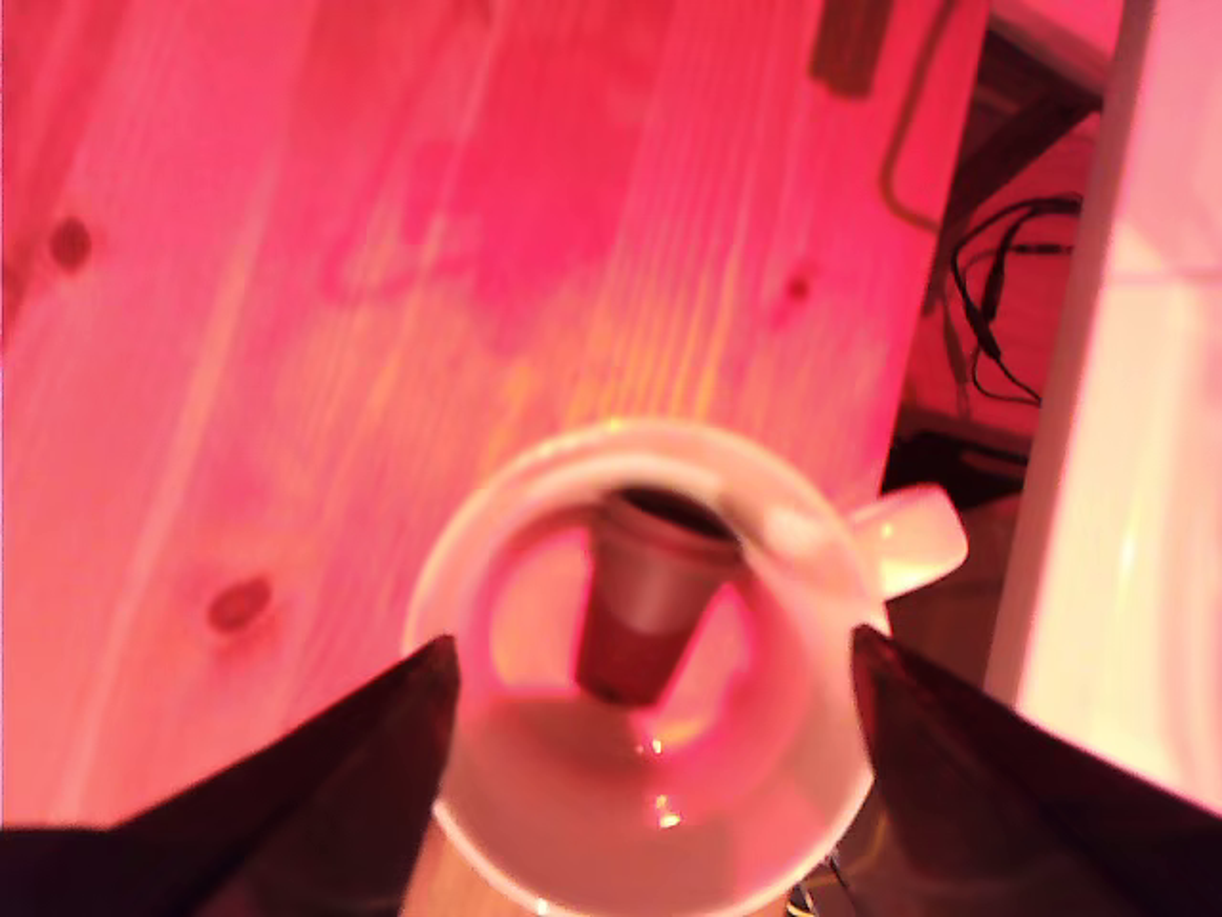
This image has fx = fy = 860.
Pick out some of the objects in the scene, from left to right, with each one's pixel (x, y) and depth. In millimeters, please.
- small dark cup: [661, 556]; 193 mm
- black cable: [980, 318]; 1149 mm

